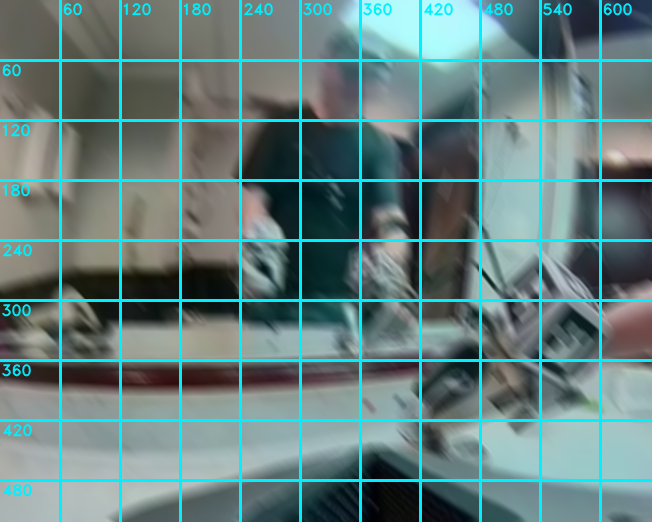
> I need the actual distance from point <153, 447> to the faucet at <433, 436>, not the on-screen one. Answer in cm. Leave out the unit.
35
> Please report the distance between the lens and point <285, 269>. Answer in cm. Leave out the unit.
90
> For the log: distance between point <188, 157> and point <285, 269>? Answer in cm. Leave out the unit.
153
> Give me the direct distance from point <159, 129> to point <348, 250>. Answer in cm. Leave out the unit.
142
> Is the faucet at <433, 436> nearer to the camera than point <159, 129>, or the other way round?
faucet at <433, 436>
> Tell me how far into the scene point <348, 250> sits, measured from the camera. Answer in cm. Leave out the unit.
94
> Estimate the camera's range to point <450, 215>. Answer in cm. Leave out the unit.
155
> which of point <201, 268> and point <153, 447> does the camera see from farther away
point <201, 268>
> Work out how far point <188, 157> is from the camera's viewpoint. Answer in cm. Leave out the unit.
188
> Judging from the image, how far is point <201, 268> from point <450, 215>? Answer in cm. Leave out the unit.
185
